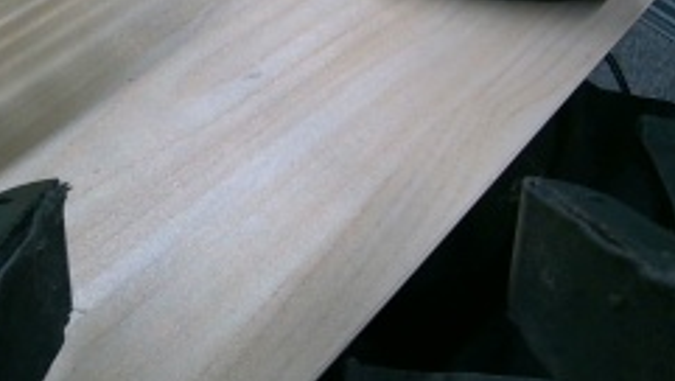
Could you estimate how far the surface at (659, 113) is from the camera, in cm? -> Its depth is about 28.9 cm.
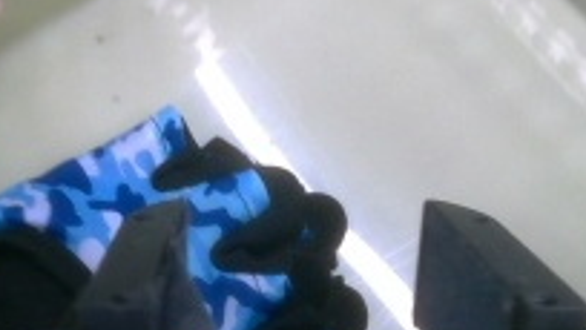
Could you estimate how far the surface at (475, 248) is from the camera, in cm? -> Its depth is about 8.5 cm.
